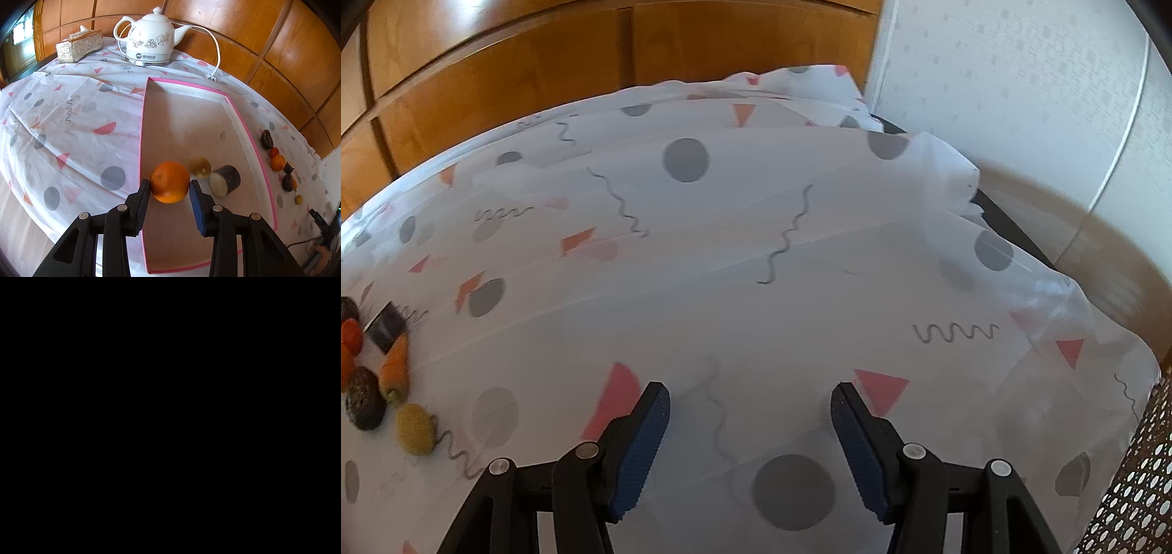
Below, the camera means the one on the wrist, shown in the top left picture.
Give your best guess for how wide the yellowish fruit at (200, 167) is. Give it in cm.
approx. 2.8 centimeters
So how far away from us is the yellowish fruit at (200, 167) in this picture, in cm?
approx. 15.1 centimeters
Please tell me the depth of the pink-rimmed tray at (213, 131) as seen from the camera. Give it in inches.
approx. 8.8 inches
